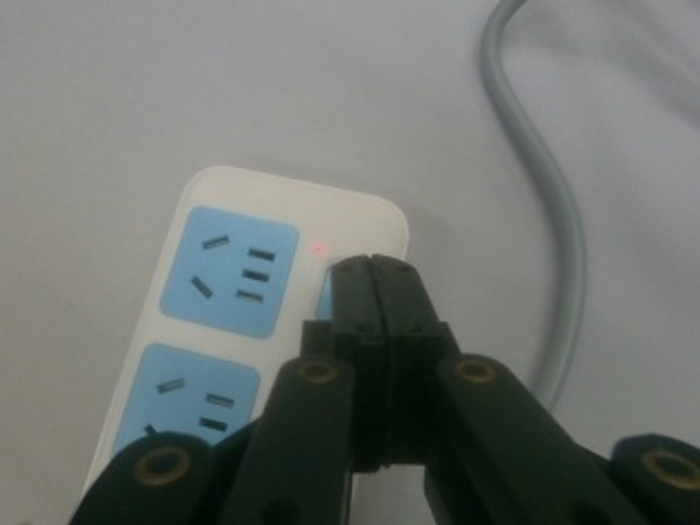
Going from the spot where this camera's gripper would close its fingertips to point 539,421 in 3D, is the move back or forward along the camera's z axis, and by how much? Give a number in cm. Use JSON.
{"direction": "back", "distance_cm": 5.1}

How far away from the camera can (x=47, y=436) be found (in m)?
0.151

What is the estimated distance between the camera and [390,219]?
0.141 m

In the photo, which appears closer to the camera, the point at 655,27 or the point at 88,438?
the point at 88,438

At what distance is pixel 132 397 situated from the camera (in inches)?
4.98

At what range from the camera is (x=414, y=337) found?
79 mm

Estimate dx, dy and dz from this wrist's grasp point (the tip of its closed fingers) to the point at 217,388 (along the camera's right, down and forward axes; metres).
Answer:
(-0.039, 0.028, 0.015)

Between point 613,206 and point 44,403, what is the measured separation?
0.207m

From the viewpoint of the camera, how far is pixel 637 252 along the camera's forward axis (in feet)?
0.548

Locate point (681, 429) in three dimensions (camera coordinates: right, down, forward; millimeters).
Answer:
(104, 53, 153)

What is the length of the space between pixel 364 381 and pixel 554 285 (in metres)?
0.109

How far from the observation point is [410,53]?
0.187 metres

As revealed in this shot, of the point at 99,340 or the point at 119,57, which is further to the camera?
the point at 119,57

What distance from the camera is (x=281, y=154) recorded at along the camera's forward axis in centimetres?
17.7

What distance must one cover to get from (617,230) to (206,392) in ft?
0.479

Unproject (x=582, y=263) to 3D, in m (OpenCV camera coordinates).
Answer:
(0.078, 0.000, 0.164)

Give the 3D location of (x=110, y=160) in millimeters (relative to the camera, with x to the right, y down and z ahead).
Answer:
(-91, -39, 176)

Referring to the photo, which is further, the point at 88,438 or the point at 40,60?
the point at 40,60

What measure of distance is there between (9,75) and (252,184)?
12.8 cm

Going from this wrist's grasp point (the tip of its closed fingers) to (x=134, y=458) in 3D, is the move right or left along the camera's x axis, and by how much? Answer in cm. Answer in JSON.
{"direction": "left", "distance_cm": 2.9}

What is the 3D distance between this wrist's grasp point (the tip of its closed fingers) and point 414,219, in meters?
0.065

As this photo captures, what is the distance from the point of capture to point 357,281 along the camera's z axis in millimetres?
100

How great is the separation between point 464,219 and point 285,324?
0.077 m

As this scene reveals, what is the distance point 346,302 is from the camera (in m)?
0.090

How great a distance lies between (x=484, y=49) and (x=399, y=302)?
0.137 m
